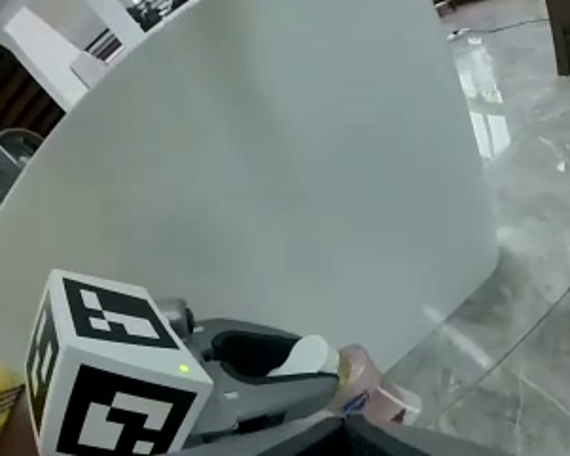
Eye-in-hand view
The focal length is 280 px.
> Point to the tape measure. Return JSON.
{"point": null}
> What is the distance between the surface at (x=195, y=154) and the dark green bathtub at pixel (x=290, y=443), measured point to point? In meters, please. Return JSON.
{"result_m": null}
